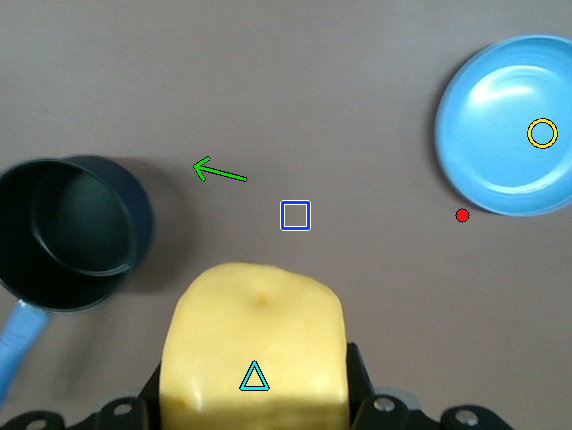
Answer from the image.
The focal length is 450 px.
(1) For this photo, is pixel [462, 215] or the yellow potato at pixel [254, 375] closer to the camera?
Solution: The yellow potato at pixel [254, 375].
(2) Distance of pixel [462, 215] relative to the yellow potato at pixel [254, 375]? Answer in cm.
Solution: 47.3 cm.
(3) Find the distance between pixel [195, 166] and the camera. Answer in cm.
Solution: 53.4 cm.
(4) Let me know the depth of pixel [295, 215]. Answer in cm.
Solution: 54.2 cm.
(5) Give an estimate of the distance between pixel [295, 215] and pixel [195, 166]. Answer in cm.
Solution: 13.3 cm.
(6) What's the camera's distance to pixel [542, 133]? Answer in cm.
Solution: 49.9 cm.
